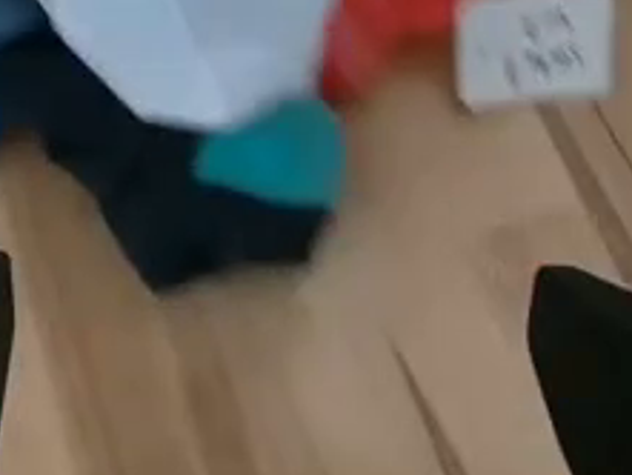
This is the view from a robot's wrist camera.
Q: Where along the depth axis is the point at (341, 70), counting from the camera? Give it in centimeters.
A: Its depth is about 29 centimeters.
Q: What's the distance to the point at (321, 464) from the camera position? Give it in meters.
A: About 0.28 meters from the camera.
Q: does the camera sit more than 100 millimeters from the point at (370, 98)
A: Yes
